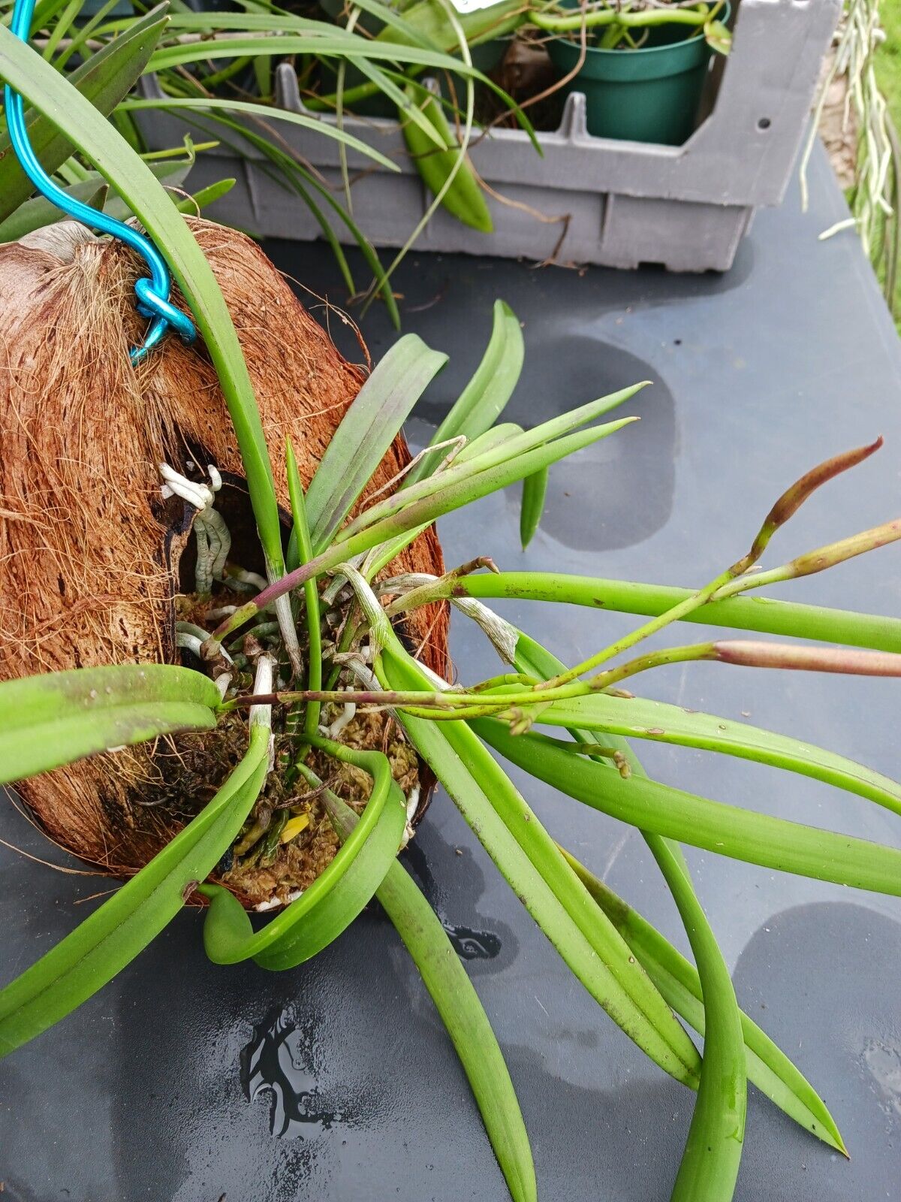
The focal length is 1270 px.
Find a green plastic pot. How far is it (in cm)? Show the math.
Position in the image: (640, 84)
Edge pixels: (566, 87), (703, 84)
Size in pixels = sqrt((703 - 566)^2 + (87 - 84)^2) = 137 px
True size ≈ 8.0 cm
Distance = focal length * true size / size in pixels = 1270 * 8.0 / 137 = 74.2 cm
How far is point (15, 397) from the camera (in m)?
0.415
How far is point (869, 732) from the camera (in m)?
0.601
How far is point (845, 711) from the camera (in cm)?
60.9
